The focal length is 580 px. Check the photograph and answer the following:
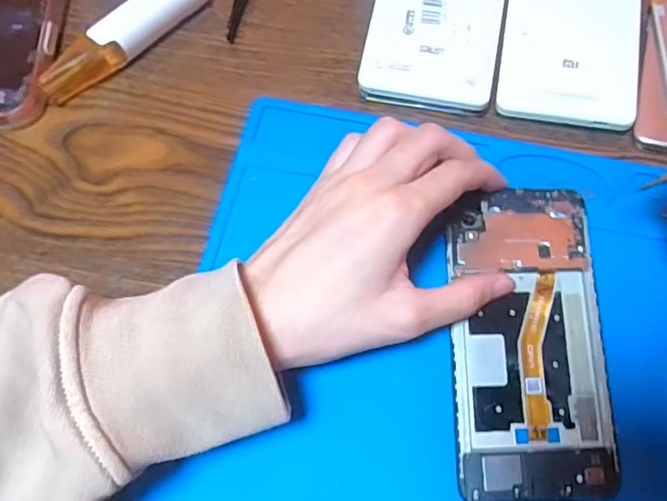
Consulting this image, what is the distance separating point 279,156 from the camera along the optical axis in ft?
1.056

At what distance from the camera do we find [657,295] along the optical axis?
0.263 metres

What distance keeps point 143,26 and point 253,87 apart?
0.065m

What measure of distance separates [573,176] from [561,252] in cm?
5.2

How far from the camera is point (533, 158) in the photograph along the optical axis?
1.001 feet

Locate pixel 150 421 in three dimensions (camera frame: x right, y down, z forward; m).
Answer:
(-0.065, 0.063, 0.217)

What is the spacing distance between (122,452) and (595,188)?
249 mm

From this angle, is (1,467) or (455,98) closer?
(1,467)

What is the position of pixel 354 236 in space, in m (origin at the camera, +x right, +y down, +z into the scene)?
(0.010, -0.005, 0.241)

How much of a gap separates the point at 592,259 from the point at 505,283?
0.049 m

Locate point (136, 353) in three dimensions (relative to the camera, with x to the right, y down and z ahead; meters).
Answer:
(-0.071, 0.039, 0.224)

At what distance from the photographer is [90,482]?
20.4 centimetres

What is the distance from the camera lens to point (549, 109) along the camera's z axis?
1.023 feet

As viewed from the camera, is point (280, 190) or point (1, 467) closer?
point (1, 467)

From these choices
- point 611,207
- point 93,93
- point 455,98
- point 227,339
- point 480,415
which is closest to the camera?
point 227,339

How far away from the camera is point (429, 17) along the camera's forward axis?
336 millimetres

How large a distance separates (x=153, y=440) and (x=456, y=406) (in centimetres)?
12.4

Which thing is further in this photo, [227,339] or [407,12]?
[407,12]

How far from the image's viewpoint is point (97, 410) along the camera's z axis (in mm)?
213

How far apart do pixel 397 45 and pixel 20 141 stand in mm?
204

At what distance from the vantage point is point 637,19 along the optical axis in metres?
0.327

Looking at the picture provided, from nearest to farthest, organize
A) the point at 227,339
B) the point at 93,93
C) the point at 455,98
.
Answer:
the point at 227,339
the point at 455,98
the point at 93,93

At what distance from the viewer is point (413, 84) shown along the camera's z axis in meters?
0.322
